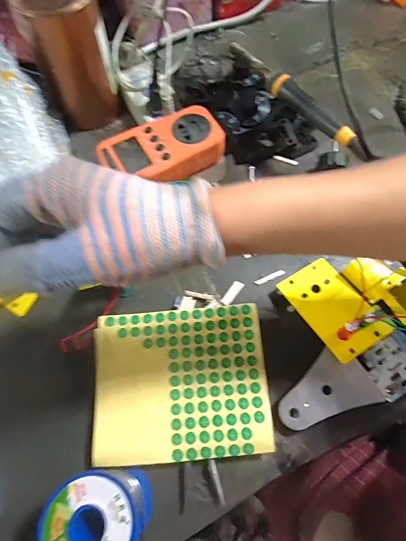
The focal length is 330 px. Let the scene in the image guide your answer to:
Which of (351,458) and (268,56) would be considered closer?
(351,458)

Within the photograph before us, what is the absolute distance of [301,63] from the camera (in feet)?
1.679

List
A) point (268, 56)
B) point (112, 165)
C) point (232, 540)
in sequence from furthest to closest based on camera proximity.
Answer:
point (232, 540), point (268, 56), point (112, 165)

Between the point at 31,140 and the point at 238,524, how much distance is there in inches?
41.07

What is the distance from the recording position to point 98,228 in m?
0.152

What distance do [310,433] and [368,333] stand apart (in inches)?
4.17

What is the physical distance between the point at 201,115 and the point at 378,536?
1.538 feet

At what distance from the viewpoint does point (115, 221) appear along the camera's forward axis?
153mm

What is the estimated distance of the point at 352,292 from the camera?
0.323m

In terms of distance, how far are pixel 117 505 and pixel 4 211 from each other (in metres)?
0.208

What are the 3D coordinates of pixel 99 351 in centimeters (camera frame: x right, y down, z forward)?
(-9.8, 7.6, 31.2)

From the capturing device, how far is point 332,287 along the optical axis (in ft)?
1.082

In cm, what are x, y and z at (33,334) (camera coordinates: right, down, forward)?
(-16.7, 6.3, 32.5)

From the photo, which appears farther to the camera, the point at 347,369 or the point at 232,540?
the point at 232,540

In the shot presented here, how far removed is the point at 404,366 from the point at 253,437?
150 mm

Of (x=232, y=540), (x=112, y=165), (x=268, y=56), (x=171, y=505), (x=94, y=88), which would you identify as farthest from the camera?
(x=232, y=540)

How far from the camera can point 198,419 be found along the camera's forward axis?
0.955ft

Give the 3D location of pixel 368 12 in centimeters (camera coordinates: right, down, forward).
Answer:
(27.8, -43.4, 55.5)

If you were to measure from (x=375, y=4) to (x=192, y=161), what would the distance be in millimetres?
497

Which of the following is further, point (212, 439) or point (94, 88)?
point (94, 88)

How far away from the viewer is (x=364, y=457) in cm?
42.3

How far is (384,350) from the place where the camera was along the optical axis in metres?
0.304

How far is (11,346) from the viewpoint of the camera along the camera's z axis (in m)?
0.322
